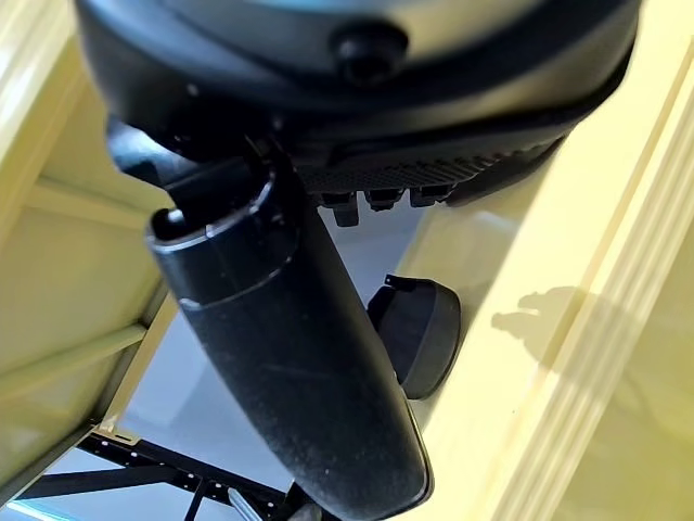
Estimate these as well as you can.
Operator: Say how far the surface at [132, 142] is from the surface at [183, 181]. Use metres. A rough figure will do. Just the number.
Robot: 0.01
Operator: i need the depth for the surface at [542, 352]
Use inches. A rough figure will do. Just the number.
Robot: 9
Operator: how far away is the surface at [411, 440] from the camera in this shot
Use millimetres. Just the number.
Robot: 89
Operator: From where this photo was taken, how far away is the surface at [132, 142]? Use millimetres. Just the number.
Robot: 62
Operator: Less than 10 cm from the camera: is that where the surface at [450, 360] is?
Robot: nope
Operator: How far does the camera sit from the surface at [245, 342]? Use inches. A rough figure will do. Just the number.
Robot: 3
